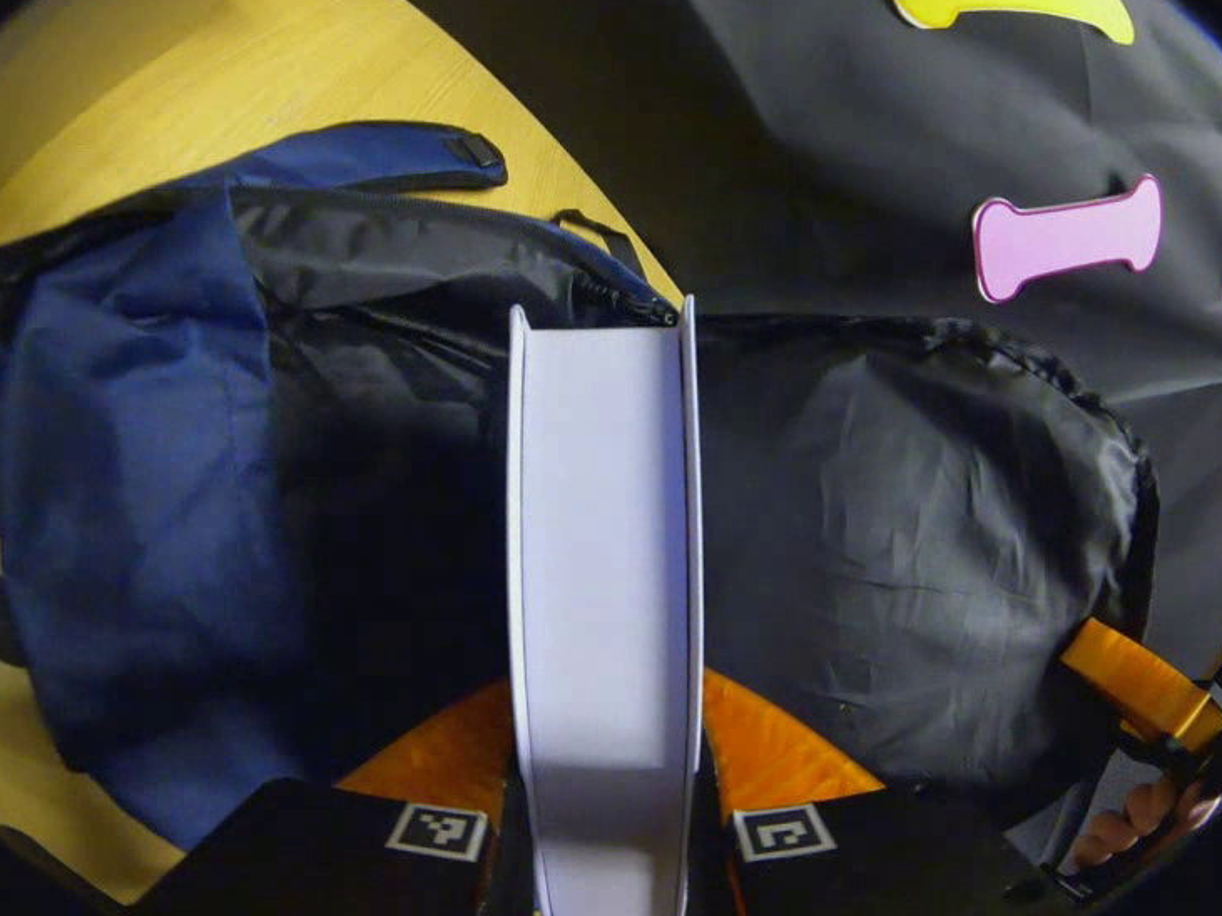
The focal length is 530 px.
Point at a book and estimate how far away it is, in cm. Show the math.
Position in the image: (600, 582)
Edges: (508, 619), (702, 616)
Size in pixels = √((702 − 508)² + (619 − 616)²) = 194 px
True size ≈ 3.9 cm
Distance = focal length × true size ÷ size in pixels = 530 × 3.9 ÷ 194 = 10.7 cm
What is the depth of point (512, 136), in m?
0.343
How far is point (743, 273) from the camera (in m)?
0.569
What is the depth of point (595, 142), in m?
0.404
